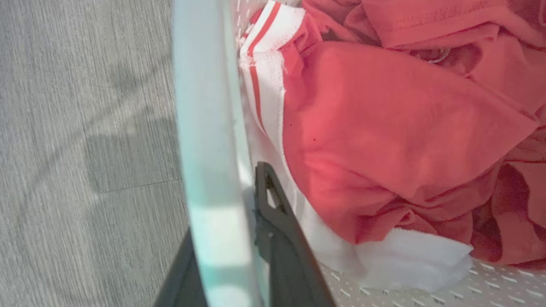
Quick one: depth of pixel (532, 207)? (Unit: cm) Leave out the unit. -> 17.7
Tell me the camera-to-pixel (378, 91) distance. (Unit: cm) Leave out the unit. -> 15.7
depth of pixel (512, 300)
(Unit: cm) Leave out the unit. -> 16.8
